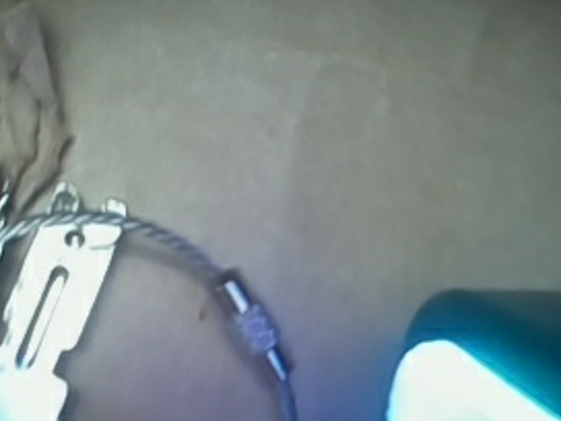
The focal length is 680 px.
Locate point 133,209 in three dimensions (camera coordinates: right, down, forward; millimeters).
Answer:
(-17, 0, 82)

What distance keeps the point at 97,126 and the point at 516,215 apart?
0.172 feet

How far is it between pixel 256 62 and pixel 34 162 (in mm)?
31

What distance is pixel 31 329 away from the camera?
78 millimetres

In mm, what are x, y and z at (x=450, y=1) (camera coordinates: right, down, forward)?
(22, -27, 91)

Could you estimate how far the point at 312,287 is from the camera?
8.6cm

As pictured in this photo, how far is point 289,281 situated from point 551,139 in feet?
0.124

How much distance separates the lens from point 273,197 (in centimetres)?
8.6

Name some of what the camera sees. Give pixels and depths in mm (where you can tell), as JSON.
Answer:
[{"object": "thin wire ring", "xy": [254, 325]}, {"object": "silver keys", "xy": [13, 353], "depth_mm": 77}]

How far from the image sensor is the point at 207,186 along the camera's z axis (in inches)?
3.33

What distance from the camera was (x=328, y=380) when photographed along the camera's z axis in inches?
3.34

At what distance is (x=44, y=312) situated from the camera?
0.079 m

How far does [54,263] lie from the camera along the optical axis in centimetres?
7.9

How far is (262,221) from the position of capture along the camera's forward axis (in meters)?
0.086
